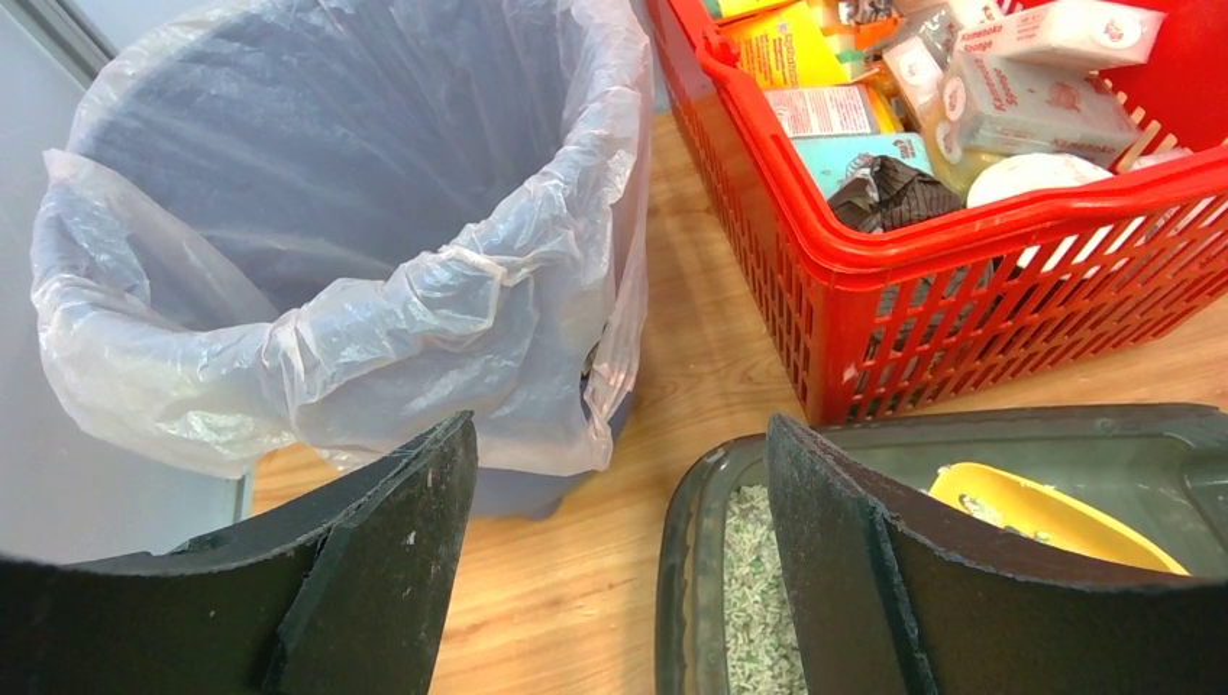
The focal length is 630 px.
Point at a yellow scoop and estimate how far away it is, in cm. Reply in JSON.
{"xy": [1025, 507], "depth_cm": 27.8}
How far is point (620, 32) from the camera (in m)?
0.25
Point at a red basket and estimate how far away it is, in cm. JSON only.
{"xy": [910, 317], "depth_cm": 29.5}
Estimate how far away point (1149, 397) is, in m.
0.42
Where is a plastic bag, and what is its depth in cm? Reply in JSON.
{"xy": [339, 252], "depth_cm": 39.1}
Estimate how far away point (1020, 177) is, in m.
0.39
